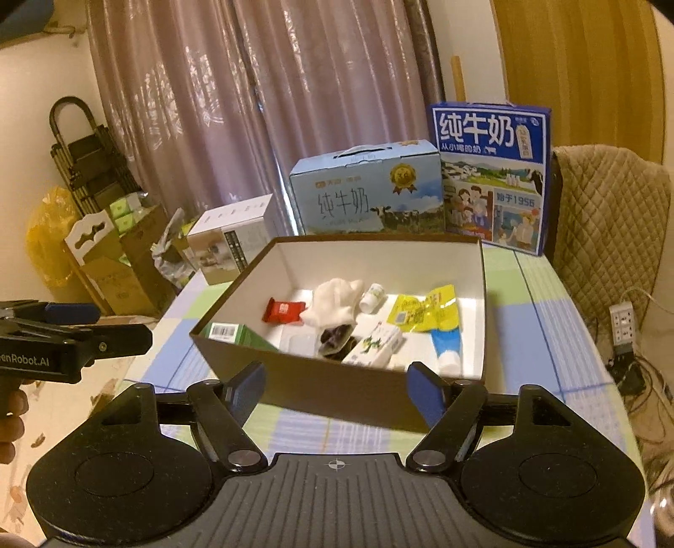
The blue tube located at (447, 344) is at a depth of 0.398 metres.
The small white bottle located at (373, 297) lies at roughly 0.498 metres from the camera.
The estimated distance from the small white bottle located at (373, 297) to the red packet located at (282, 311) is 0.150 metres.
